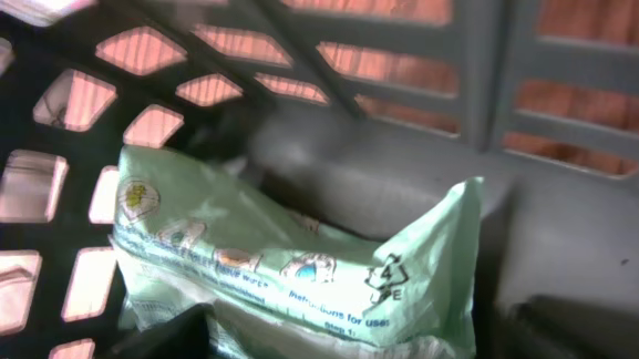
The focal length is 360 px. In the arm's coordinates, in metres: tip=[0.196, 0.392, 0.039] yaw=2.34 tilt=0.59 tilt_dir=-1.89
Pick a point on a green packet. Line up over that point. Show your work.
Green packet: pixel (378, 293)
Spot straight below the gripper: (353, 327)
Error right in the picture ≈ 0.012 m
Error up in the picture ≈ 0.014 m
Picture right, in the arm's axes = (cos(yaw), sin(yaw)) = (cos(2.34), sin(2.34)) = (-0.696, 0.718)
Picture up, in the arm's axes = (-sin(yaw), cos(yaw)) = (-0.718, -0.696)
Move = error right × picture right + error up × picture up = 0.012 × (-0.696, 0.718) + 0.014 × (-0.718, -0.696) = (-0.018, -0.001) m
New position = tip + move = (0.196, 0.392) + (-0.018, -0.001) = (0.178, 0.391) m
Distance to move = √((-0.018)² + (-0.001)²) = 0.018 m
Lined up to begin with (within 0.02 m)? 0.018 < 0.02, so yes
